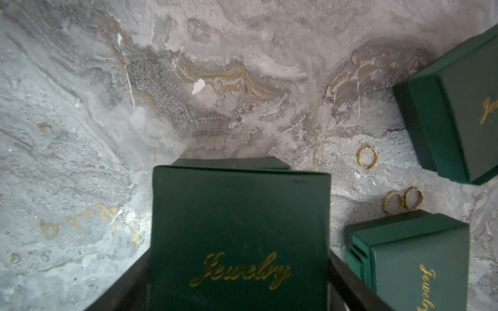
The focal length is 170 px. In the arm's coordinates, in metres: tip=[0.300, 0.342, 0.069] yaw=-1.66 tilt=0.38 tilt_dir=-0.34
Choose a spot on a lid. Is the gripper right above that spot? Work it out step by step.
Lid: pixel (239, 228)
Spot straight below the gripper: (240, 252)
Error right in the image: about -0.003 m
Error up in the image: about 0.024 m
Image right, in the arm's axes = (cos(yaw), sin(yaw)) = (cos(-1.66), sin(-1.66)) = (-0.089, -0.996)
Image up, in the arm's axes = (-sin(yaw), cos(yaw)) = (0.996, -0.089)
Move = error right * image right + error up * image up = -0.003 * (-0.089, -0.996) + 0.024 * (0.996, -0.089) = (0.024, 0.001) m
New position = tip + move = (0.300, 0.342) + (0.024, 0.001) = (0.324, 0.343) m
Distance to move = sqrt(0.024^2 + 0.001^2) = 0.024 m
Lined up (within 0.02 m)? 0.024 >= 0.02, so no
